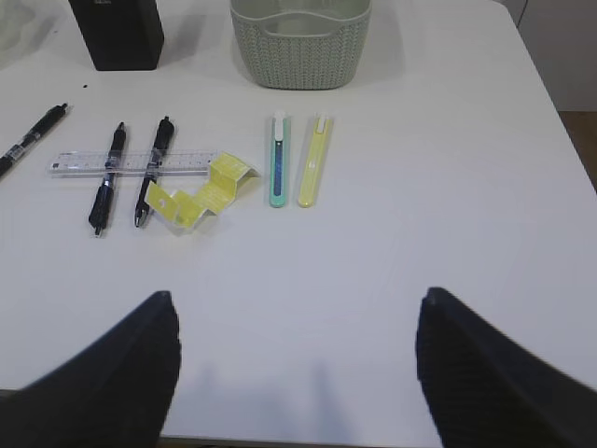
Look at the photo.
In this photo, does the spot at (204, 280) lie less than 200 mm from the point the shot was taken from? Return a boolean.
False
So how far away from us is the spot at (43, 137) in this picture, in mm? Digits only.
490
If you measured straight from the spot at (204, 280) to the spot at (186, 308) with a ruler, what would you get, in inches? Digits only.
1.1
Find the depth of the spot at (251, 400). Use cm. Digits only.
32.0
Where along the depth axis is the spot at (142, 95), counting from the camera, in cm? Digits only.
53.3
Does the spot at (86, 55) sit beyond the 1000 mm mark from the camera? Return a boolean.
False
